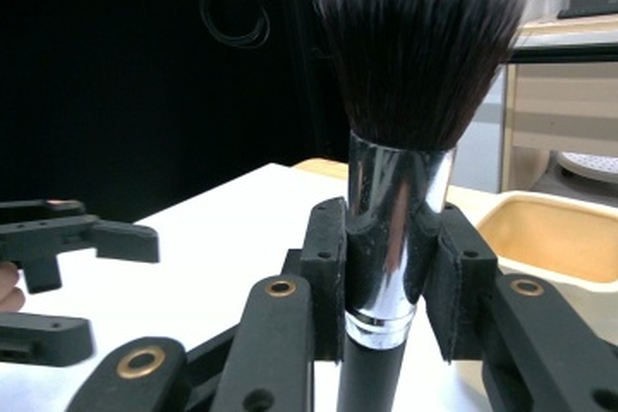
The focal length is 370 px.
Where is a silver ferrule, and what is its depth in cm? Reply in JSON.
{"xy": [399, 175], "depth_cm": 7.5}
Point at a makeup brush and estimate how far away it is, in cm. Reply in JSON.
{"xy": [421, 50], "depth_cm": 6.0}
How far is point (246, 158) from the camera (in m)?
1.62
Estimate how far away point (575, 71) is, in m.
1.19
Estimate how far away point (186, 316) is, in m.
0.34
